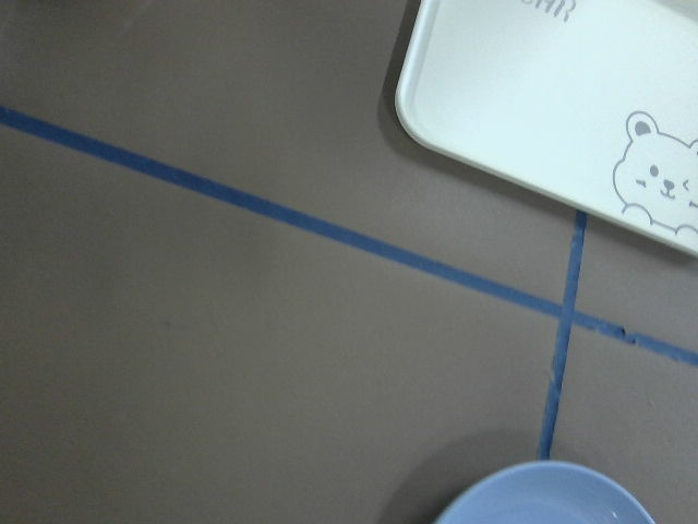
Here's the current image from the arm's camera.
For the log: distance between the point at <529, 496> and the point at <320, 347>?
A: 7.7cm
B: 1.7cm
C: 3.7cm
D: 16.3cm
D
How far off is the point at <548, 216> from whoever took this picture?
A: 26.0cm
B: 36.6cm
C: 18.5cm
B
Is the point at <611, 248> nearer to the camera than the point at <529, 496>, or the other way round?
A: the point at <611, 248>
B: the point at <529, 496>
B
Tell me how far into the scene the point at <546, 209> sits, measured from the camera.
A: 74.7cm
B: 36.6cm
B
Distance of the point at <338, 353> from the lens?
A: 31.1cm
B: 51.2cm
A
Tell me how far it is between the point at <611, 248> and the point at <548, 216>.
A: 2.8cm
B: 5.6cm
B
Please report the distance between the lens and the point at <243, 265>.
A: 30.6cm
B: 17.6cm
A
